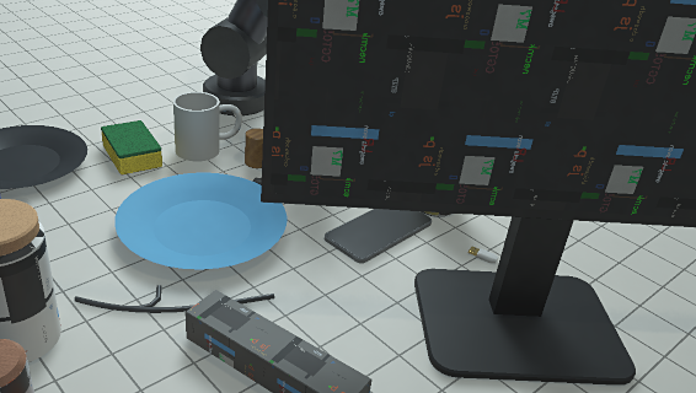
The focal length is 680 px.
Measured from the camera, the surface at column 126, row 50 is 1358 millimetres away.
Of the surface at column 439, row 296 and the surface at column 185, row 96, the more distant from the viewpoint is the surface at column 185, row 96.
From the lens, the surface at column 544, row 321 is about 781 millimetres away.
The distance between the lens and the sponge at column 132, row 146 is 972 millimetres.
When the plate at column 199, row 221 and the surface at column 171, row 92 are compared by camera distance, the farther is the surface at column 171, row 92.
In this image, the depth of the surface at column 587, row 263 is roughly 901 millimetres.
Judging by eye, the surface at column 174, row 232 is 858 millimetres from the camera.
In the real scene, the plate at column 199, row 221 and the sponge at column 132, row 146 are separated by 181 millimetres, point to point.
